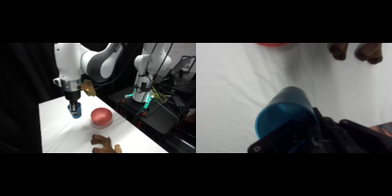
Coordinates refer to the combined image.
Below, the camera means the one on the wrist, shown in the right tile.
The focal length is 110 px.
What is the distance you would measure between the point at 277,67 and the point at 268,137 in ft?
0.844

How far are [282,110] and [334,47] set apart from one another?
0.202 meters

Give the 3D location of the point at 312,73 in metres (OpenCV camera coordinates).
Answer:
(0.055, -0.079, 0.318)

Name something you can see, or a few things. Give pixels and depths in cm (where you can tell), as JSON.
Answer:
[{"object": "blue cup", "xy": [285, 115], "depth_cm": 18.8}, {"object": "pink bowl", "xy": [274, 44]}]

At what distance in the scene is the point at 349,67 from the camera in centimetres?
30.8

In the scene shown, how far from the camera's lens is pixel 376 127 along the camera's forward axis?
1.275 ft

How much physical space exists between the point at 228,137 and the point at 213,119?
3.70 inches

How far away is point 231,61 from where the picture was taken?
1.021 feet

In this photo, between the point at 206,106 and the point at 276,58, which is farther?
the point at 206,106

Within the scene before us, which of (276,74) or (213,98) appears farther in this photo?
(213,98)

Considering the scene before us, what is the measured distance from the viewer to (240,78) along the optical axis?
1.084ft

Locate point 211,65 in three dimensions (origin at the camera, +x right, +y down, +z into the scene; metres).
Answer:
(-0.249, -0.103, 0.317)

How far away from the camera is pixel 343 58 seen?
276 millimetres

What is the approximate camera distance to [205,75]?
33.0 centimetres

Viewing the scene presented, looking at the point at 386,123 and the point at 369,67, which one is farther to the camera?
the point at 386,123

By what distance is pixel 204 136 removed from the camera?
0.431 metres

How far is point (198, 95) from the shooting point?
35.8 cm

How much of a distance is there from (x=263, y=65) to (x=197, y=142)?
0.441 m
